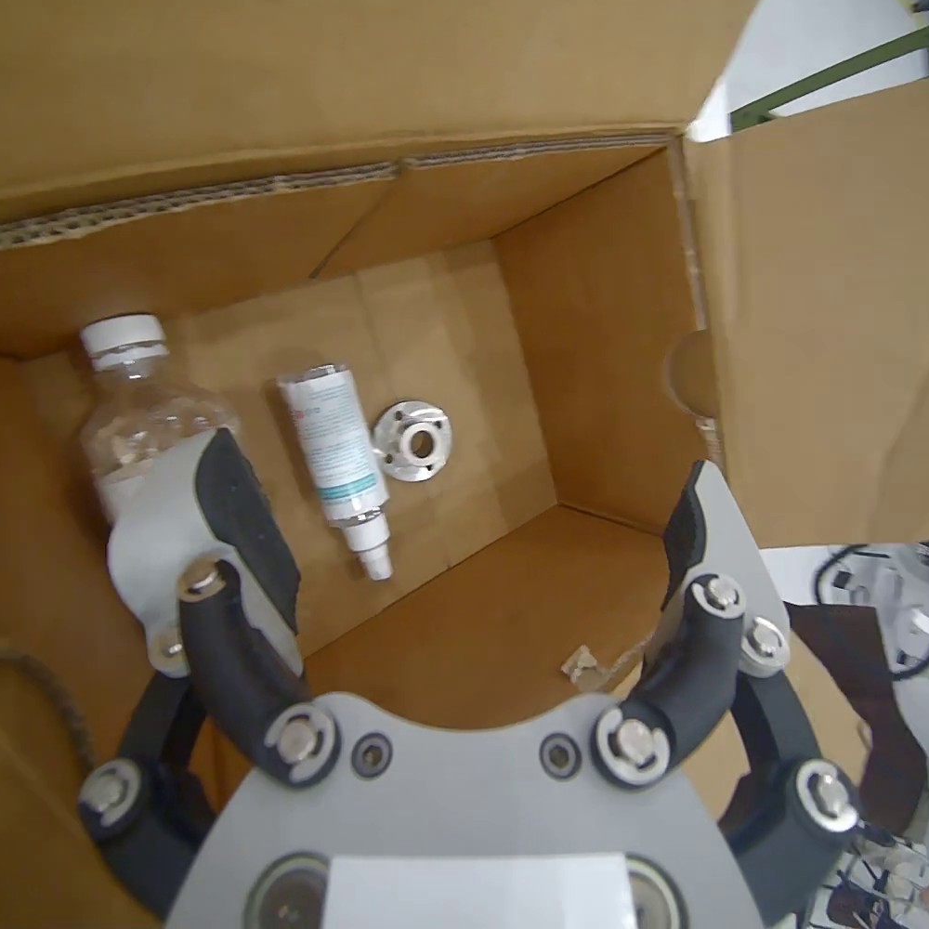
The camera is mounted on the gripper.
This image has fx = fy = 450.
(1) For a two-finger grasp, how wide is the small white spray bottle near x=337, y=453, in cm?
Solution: 3.9cm
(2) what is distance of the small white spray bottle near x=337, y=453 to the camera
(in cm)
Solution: 25.6cm
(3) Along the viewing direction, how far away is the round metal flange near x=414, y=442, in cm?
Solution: 31.3cm
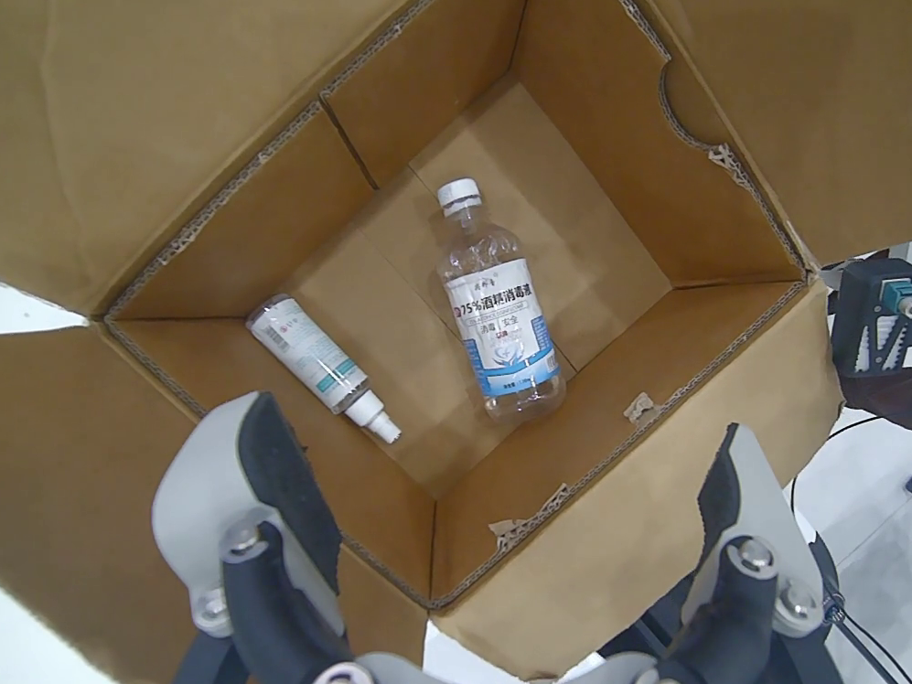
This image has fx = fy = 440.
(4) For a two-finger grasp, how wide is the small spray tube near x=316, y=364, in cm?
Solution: 3.8cm
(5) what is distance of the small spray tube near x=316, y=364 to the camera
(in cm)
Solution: 32.6cm
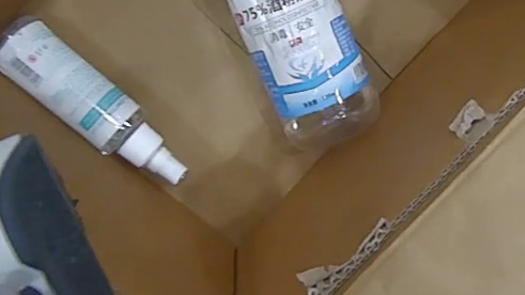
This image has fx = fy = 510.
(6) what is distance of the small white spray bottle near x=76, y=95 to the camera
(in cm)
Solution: 31.7cm
